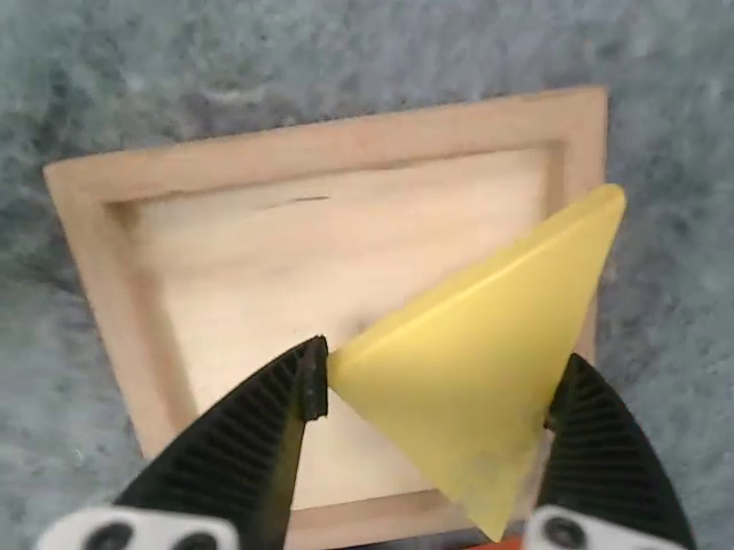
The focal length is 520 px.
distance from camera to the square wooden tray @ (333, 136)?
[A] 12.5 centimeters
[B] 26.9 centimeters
[A] 12.5 centimeters
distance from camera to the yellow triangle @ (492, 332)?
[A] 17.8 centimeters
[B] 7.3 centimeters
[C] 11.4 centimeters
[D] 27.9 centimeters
[C] 11.4 centimeters
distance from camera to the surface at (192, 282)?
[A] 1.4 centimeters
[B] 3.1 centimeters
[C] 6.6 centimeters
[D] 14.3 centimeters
[D] 14.3 centimeters
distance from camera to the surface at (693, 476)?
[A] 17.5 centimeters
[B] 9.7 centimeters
[A] 17.5 centimeters
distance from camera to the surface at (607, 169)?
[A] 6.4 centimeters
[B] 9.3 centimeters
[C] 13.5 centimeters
[C] 13.5 centimeters
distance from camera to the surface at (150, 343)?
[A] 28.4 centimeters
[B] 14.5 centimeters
[B] 14.5 centimeters
